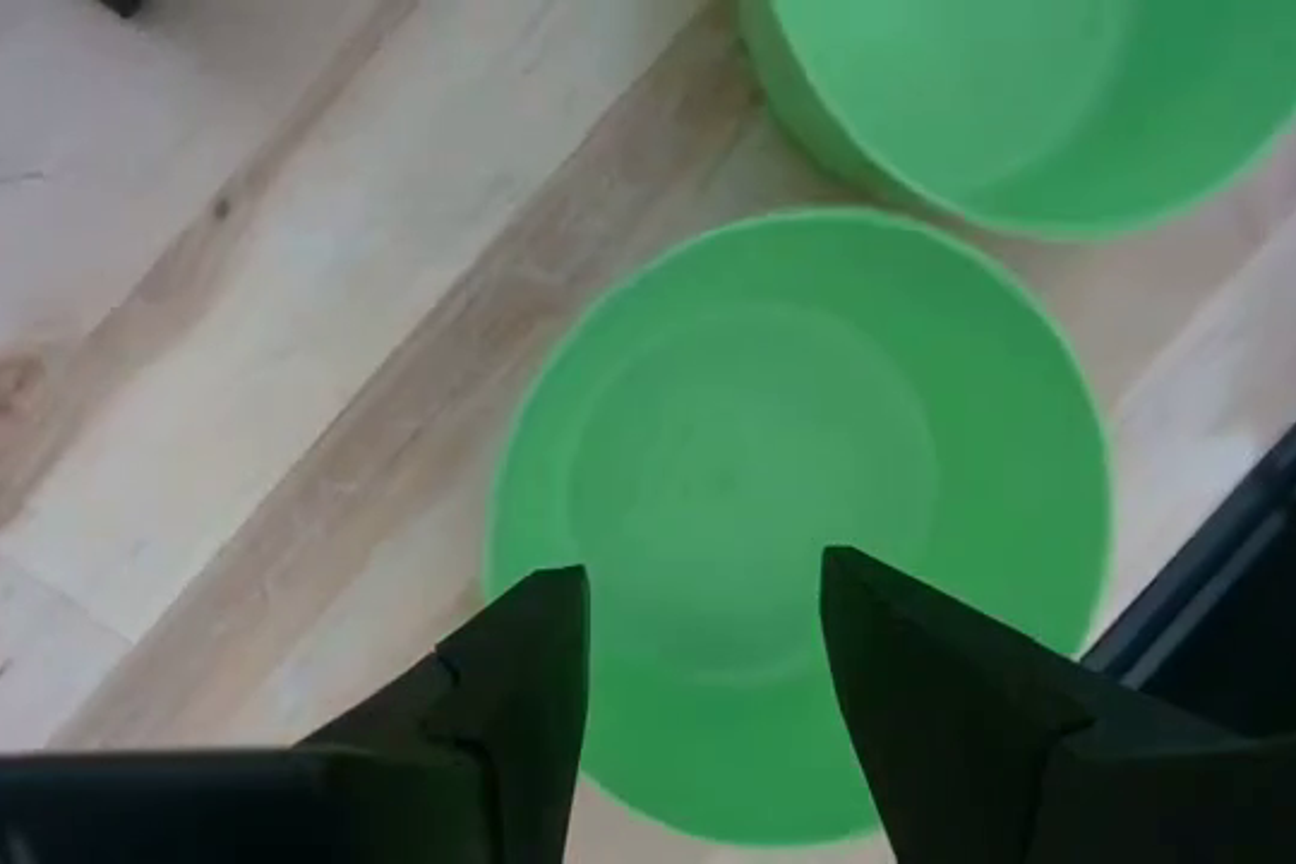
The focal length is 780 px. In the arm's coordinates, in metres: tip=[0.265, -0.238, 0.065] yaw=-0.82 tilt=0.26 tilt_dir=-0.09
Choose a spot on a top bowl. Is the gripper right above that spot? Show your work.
Top bowl: pixel (1064, 116)
Spot straight below the gripper: (610, 466)
Gap right in the image: about 0.119 m
Gap up in the image: about 0.083 m
Image right, in the arm's axes = (cos(yaw), sin(yaw)) = (cos(-0.82), sin(-0.82)) = (0.682, -0.731)
Image up, in the arm's axes = (-sin(yaw), cos(yaw)) = (0.731, 0.682)
Move = gap right * image right + gap up * image up = 0.119 * (0.682, -0.731) + 0.083 * (0.731, 0.682) = (0.142, -0.030) m
Goal = tip + move = (0.265, -0.238) + (0.142, -0.030) = (0.407, -0.268) m
Length of the move = sqrt(0.142^2 + (-0.030)^2) = 0.145 m
Lined up (within 0.02 m)? 0.145 >= 0.02, so no
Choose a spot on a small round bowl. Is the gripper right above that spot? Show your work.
Small round bowl: pixel (814, 394)
Spot straight below the gripper: (610, 466)
Gap right in the image: about 0.049 m
Gap up in the image: about 0.016 m
Image right, in the arm's axes = (cos(yaw), sin(yaw)) = (cos(-0.82), sin(-0.82)) = (0.682, -0.731)
Image up, in the arm's axes = (-sin(yaw), cos(yaw)) = (0.731, 0.682)
Move = gap right * image right + gap up * image up = 0.049 * (0.682, -0.731) + 0.016 * (0.731, 0.682) = (0.045, -0.025) m
Goal = tip + move = (0.265, -0.238) + (0.045, -0.025) = (0.310, -0.263) m
Length of the move = sqrt(0.045^2 + (-0.025)^2) = 0.051 m
Lined up (within 0.02 m)? 0.051 >= 0.02, so no
